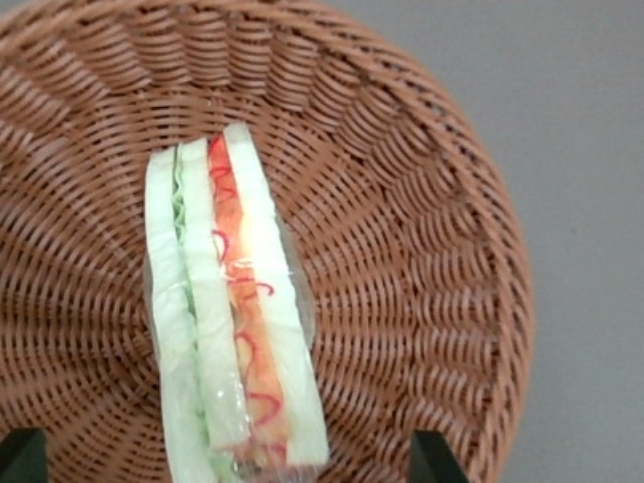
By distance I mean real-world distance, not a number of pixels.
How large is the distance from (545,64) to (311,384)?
0.223m

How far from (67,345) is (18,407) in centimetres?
3.7

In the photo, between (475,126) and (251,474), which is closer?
(251,474)

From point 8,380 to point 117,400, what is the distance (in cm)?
5.1

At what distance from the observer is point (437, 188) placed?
0.275m

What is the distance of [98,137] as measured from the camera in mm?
275

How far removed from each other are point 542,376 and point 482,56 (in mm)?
172

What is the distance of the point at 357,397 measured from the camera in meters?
0.301

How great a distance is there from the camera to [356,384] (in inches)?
11.80

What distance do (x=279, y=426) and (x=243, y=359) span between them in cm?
2.4

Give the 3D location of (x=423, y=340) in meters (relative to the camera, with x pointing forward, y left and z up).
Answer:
(0.304, -0.049, -0.048)

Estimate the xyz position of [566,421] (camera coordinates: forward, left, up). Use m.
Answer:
(0.343, -0.132, -0.097)

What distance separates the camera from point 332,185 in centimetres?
29.5

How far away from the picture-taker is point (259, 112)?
0.944ft

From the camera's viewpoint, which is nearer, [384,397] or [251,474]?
[251,474]

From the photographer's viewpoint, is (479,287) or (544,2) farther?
(544,2)

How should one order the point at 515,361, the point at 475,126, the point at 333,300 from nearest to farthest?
1. the point at 515,361
2. the point at 333,300
3. the point at 475,126

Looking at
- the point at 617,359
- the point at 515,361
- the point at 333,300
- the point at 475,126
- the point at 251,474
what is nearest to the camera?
the point at 251,474

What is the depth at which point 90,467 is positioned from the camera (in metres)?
0.283

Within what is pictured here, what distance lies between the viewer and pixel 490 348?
0.274 metres

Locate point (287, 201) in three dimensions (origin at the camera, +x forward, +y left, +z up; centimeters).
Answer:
(28.9, 1.6, 1.9)

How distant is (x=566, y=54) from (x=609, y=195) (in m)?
0.078

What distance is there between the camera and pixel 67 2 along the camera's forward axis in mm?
233
